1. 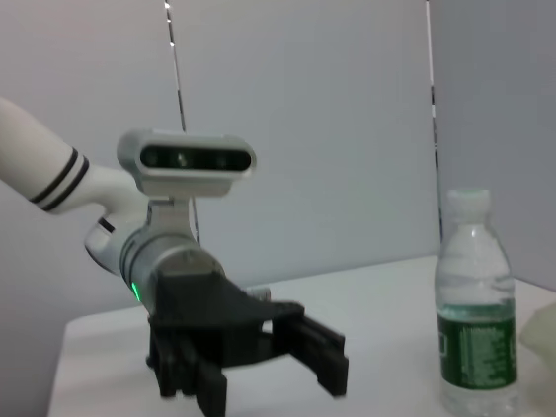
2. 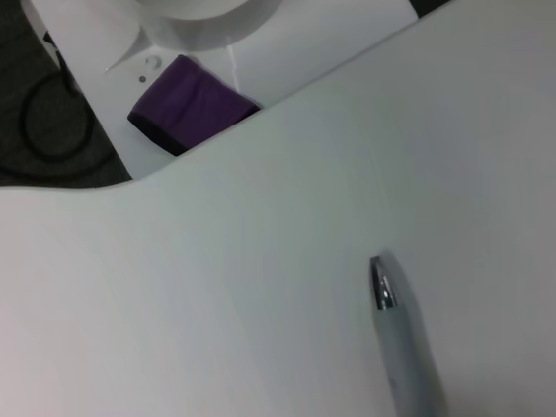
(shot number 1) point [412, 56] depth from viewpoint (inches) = 37
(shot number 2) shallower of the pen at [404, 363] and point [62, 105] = pen at [404, 363]
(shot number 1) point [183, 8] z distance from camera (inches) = 33
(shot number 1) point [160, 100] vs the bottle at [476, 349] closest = bottle at [476, 349]
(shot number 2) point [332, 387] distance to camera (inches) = 8
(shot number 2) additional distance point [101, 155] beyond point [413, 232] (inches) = 35
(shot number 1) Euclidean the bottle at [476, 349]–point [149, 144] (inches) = 11
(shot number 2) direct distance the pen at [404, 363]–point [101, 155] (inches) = 38
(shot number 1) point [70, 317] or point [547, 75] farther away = point [70, 317]
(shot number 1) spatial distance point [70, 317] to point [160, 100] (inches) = 13
